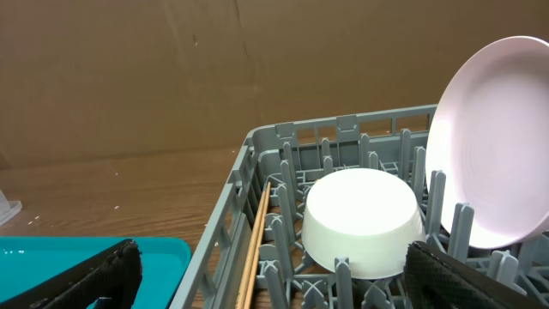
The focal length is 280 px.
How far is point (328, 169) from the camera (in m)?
0.397
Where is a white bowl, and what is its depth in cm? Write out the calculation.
Location: (363, 224)
Edge pixels: (303, 223), (421, 223)
Size in the image = 421 − 303 = 118 px
Real size ≈ 10.2 cm
Depth = focal length × real size ÷ size in the image = 280 × 10.2 ÷ 118 = 24.2 cm
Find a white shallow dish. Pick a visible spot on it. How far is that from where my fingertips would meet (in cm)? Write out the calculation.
Where the fingertips would meet: at (271, 255), depth ≈ 9.5 cm
White shallow dish: at (489, 133), depth ≈ 26.1 cm
Forward = object depth − fingertip depth = 26.1 − 9.5 = 16.6 cm
Right of the fingertips ≈ 20.7 cm
Down from the fingertips ≈ -5.4 cm
Total distance = √(forward² + right² + down²) = √(16.6² + 20.7² + (-5.4)²) = 27.1 cm
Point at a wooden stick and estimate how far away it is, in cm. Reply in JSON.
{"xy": [262, 227], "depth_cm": 35.5}
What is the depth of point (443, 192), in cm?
27.5
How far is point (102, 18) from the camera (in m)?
0.573
